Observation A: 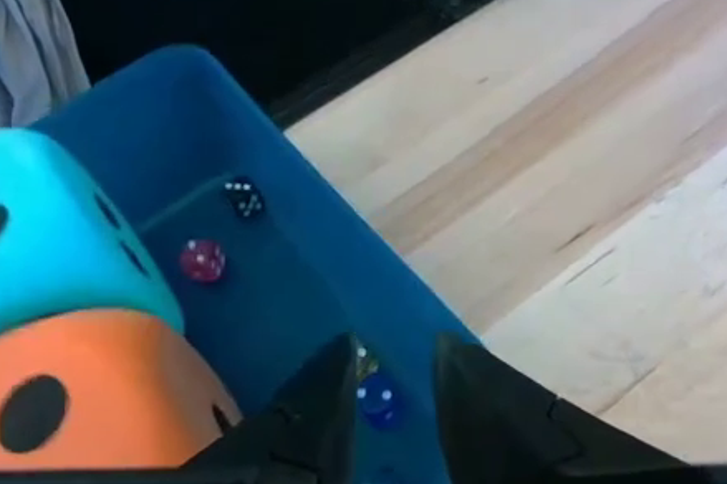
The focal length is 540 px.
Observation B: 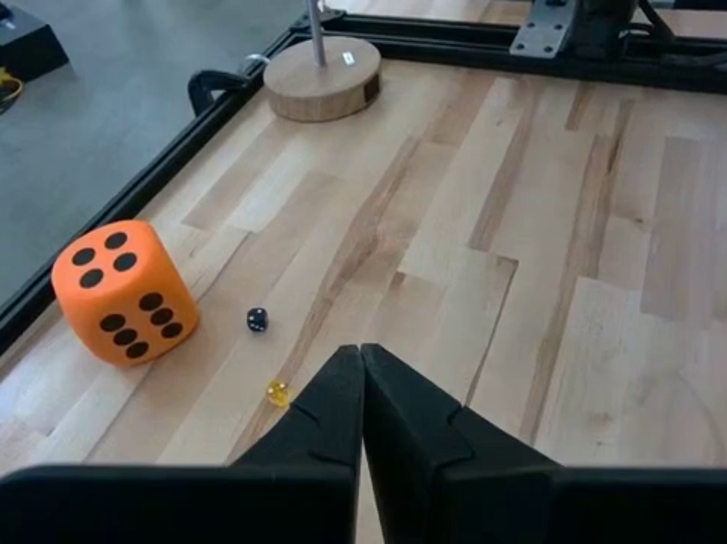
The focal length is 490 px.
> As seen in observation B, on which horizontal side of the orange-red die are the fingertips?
right
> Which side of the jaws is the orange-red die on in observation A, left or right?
left
